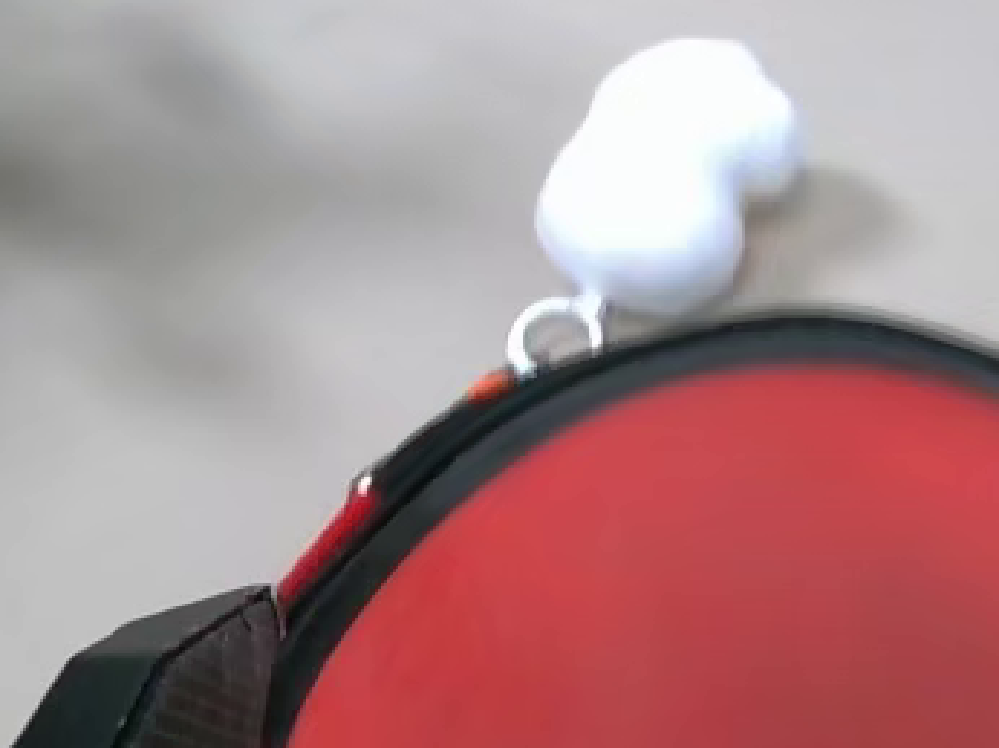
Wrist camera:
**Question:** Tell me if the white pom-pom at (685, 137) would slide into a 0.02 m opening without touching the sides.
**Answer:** no

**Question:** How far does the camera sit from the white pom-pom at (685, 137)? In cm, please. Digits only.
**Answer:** 24.5

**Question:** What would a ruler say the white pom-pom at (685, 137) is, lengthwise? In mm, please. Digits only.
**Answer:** 66

